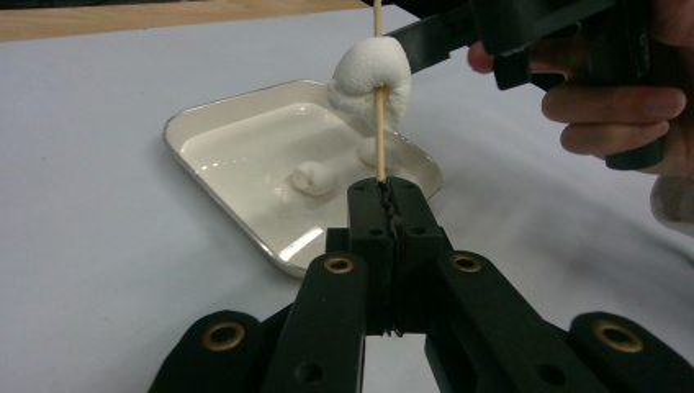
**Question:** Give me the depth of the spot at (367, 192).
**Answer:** Roughly 102 mm from the viewpoint.

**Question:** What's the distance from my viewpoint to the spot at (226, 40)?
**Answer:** It's 353 mm away.

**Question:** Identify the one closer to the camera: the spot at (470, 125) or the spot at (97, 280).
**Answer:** Closer: the spot at (97, 280)

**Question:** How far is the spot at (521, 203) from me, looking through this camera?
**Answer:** Close to 295 mm.

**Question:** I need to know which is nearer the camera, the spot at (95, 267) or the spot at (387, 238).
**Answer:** It looks like the spot at (387, 238) is nearer.

